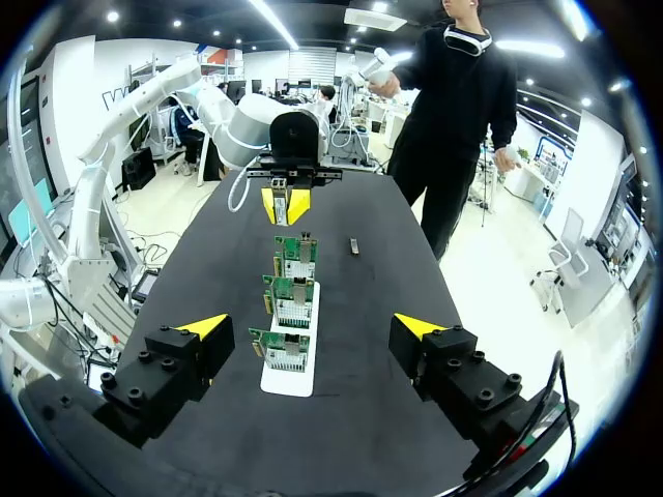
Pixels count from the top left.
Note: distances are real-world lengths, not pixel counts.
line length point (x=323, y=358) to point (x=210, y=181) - 102.5 in
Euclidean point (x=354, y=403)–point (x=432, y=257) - 15.6 in
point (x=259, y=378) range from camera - 11.3 in
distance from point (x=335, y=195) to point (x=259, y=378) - 22.6 in
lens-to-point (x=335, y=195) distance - 27.7 in
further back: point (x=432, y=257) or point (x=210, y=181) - point (x=210, y=181)
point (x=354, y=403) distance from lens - 10.3 in
